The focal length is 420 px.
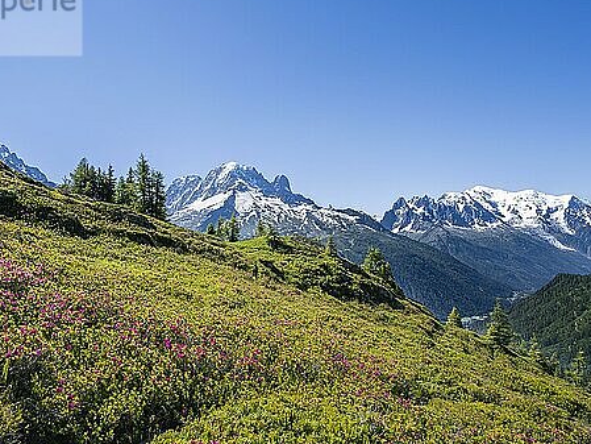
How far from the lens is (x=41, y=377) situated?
36.5 ft

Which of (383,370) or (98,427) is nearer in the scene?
(98,427)

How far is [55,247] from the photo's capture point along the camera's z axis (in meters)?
25.8

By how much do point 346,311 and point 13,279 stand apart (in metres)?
27.8

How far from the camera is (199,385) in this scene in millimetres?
13782

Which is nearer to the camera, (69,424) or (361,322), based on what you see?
(69,424)

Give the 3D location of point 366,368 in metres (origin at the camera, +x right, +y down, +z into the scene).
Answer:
(3.36, 6.97, 20.06)

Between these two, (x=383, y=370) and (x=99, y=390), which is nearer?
(x=99, y=390)

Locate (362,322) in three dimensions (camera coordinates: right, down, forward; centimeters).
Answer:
(547, 824, 3457)

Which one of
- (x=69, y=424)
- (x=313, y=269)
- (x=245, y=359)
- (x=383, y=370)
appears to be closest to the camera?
(x=69, y=424)

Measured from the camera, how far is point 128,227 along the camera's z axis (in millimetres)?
38339

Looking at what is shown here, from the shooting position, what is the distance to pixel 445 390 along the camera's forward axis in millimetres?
20790

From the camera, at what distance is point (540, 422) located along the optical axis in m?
19.2

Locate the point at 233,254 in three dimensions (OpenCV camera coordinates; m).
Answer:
(-7.05, 3.78, 47.18)

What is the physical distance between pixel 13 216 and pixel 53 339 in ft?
68.7

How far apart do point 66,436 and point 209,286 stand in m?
18.1

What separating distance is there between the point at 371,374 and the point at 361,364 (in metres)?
1.16

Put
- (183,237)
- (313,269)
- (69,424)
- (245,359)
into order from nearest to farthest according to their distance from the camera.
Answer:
1. (69,424)
2. (245,359)
3. (183,237)
4. (313,269)

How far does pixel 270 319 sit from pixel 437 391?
957 cm

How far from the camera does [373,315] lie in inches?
1654

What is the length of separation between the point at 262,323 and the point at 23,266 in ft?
39.4

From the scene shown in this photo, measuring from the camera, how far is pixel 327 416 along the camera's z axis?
527 inches

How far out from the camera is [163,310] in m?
19.5
